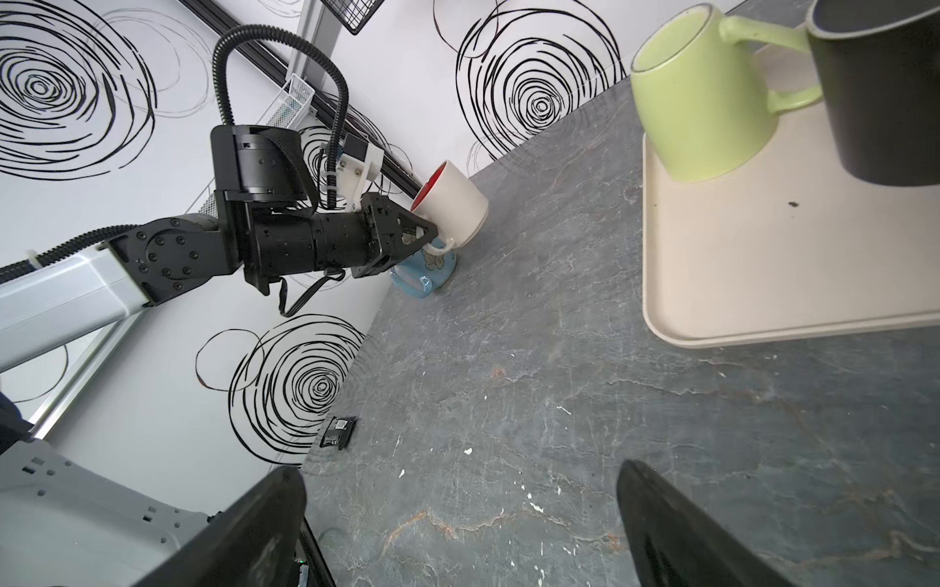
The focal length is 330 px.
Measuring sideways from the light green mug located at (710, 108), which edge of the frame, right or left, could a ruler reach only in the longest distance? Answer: left
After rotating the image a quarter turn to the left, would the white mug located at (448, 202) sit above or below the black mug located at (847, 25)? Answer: below
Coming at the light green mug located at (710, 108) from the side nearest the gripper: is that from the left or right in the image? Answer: left
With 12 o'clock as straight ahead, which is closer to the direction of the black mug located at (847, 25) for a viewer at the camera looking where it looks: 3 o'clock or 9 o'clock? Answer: 3 o'clock
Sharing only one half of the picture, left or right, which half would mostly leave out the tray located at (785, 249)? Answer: left
